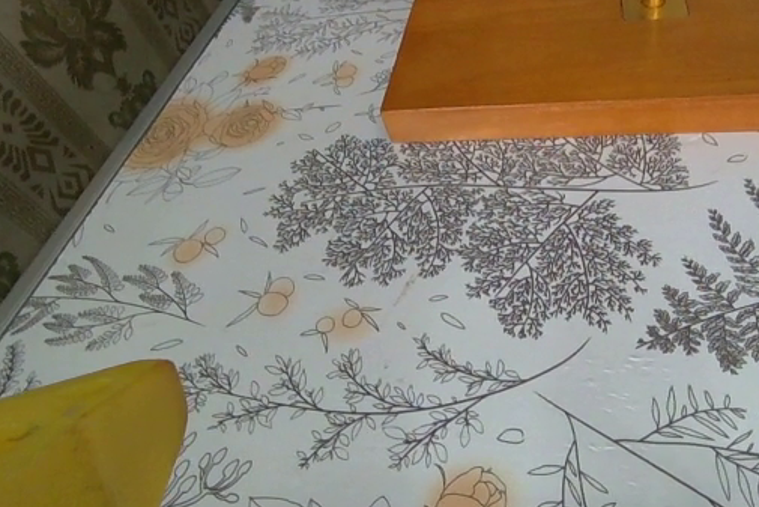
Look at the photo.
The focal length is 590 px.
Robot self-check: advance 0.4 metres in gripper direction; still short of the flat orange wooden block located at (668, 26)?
No

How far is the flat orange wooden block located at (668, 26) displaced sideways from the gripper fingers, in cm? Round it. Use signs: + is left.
-8

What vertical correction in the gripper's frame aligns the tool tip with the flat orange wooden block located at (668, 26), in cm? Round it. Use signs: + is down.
-2

